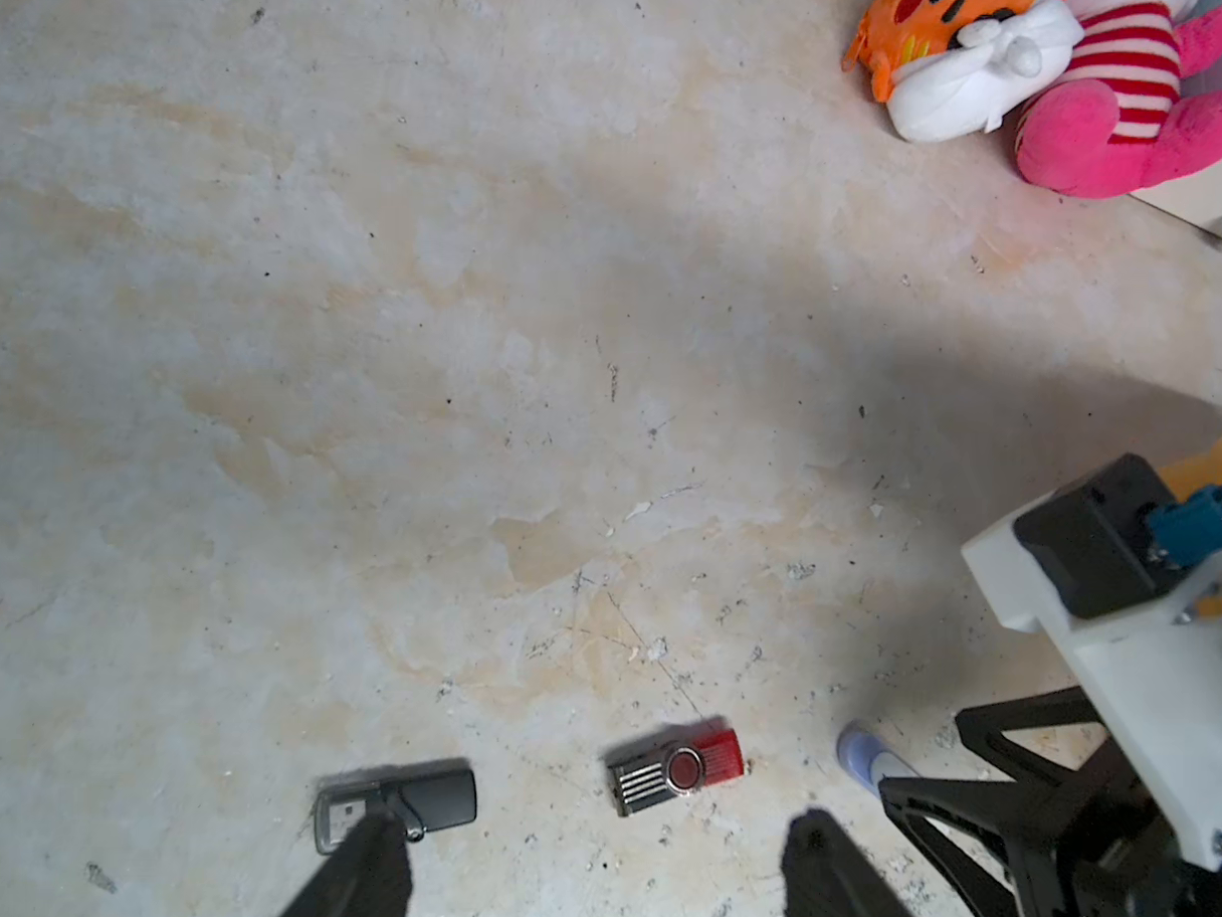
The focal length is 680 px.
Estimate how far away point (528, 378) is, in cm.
28.9
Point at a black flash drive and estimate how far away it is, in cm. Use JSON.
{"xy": [419, 799], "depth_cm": 23.6}
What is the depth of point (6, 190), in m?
0.249
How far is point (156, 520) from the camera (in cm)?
23.8
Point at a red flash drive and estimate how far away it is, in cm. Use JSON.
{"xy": [678, 772], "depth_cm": 26.1}
